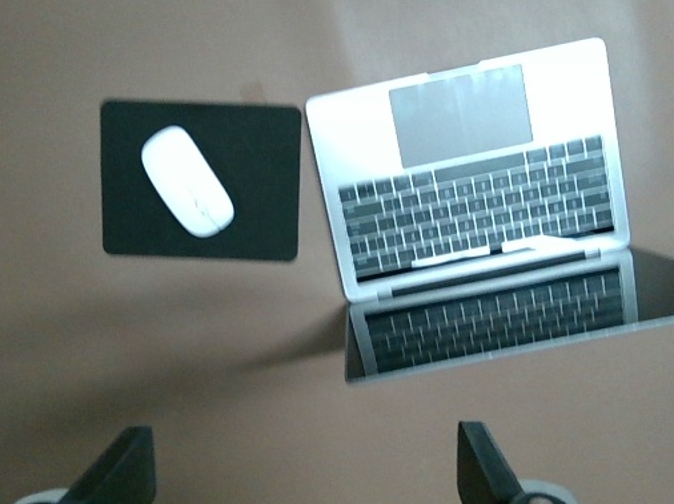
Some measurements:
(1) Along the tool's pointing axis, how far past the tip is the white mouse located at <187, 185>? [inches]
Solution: About 13.9 inches.
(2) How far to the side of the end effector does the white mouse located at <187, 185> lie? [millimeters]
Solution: Left: 143 millimeters.
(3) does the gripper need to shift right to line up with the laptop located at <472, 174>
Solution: Yes.
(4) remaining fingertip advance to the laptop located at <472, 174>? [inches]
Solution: About 14.5 inches.
